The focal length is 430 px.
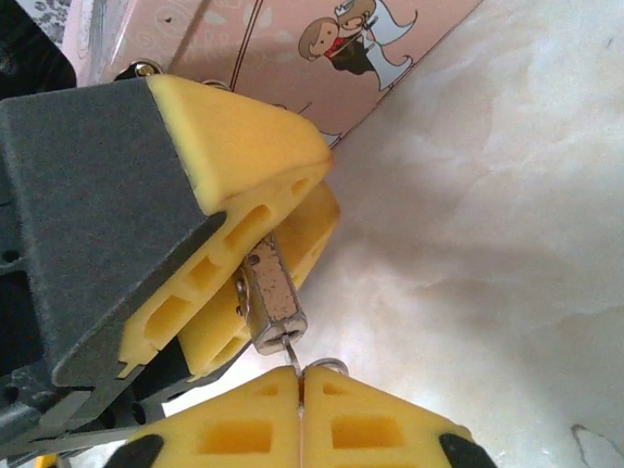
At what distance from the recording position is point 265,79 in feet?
0.419

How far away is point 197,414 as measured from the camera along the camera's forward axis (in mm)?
70

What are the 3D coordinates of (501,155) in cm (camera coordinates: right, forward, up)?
(4.9, 11.2, 2.0)

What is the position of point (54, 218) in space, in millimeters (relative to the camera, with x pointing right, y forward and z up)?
(-45, 73, 3)

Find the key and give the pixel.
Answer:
[297, 364]

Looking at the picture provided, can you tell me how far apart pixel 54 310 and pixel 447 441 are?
0.210ft

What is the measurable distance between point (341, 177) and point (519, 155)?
0.067 metres

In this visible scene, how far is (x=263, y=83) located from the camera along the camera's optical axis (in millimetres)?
128

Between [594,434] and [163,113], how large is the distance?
107 mm

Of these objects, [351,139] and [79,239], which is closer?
[79,239]

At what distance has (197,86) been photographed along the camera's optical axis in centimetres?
8.7

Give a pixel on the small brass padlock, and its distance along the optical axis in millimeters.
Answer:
[273,292], 89 millimeters

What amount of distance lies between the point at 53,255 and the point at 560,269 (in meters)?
0.103

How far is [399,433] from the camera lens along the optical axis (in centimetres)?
6.9

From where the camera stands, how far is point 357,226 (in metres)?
0.151

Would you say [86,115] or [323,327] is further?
[323,327]

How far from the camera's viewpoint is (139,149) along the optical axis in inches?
3.08

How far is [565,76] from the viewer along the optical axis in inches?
4.03

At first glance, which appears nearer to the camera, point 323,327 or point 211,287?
point 211,287
